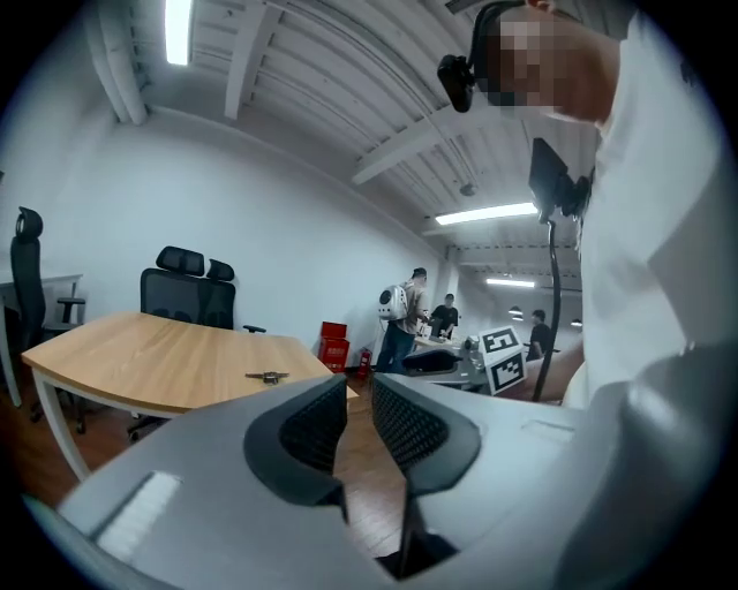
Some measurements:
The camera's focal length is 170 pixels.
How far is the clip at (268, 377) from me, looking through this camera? roughly 0.50 meters
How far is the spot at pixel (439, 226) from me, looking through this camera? roughly 2.37 meters
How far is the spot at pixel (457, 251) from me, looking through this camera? roughly 3.11 meters
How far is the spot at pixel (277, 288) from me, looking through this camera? roughly 1.53 meters
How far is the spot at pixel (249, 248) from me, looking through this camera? roughly 1.33 meters
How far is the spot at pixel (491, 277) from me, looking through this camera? roughly 3.49 meters
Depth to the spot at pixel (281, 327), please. roughly 1.59 meters
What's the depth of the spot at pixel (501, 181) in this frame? roughly 1.36 meters
